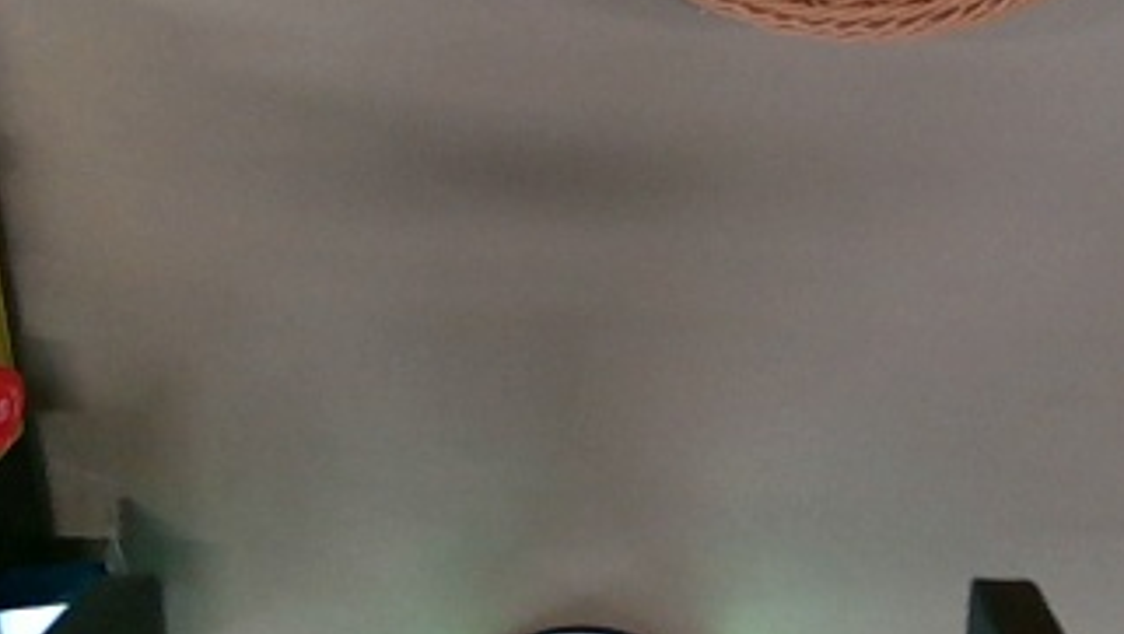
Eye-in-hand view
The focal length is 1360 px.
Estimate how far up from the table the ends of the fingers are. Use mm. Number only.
454

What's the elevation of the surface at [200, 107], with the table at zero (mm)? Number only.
0

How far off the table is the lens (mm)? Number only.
582

